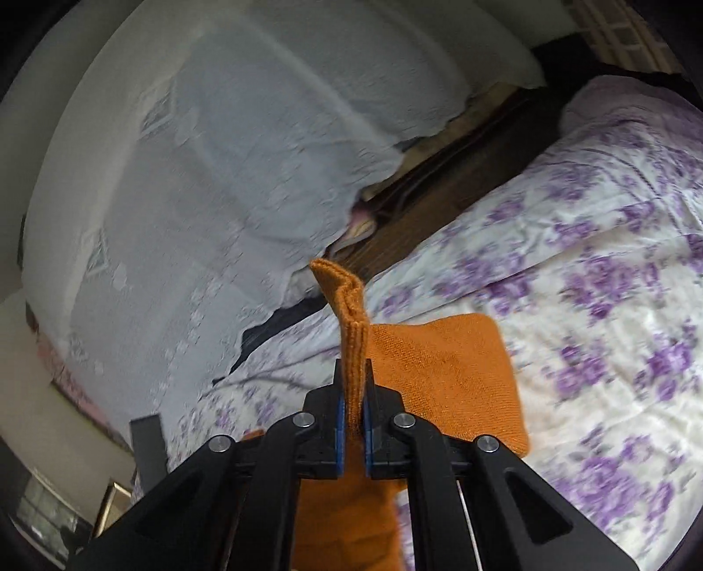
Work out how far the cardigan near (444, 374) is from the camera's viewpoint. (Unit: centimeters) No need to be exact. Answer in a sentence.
The range from the camera to the cardigan near (444, 374) is 14 cm.
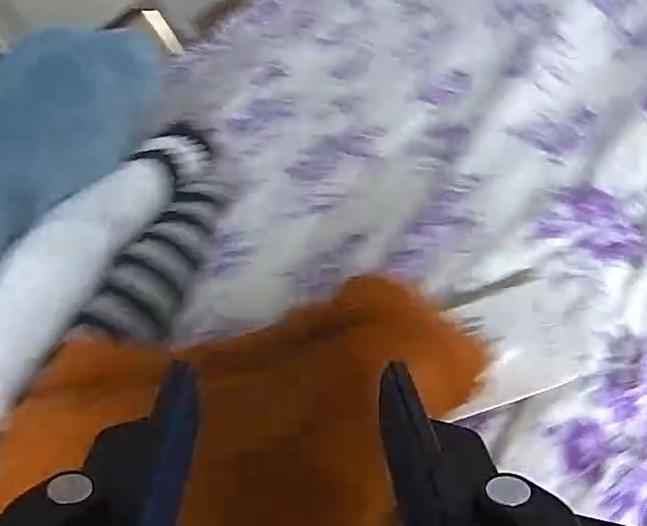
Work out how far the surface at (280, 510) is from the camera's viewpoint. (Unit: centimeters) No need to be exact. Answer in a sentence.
The range from the camera to the surface at (280, 510) is 15 cm.
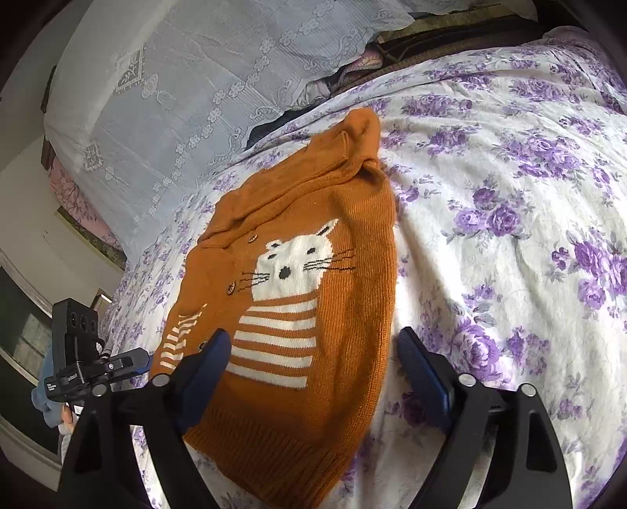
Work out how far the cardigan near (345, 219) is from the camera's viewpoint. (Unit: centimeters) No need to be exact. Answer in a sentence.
The range from the camera to the cardigan near (345, 219) is 17 cm.
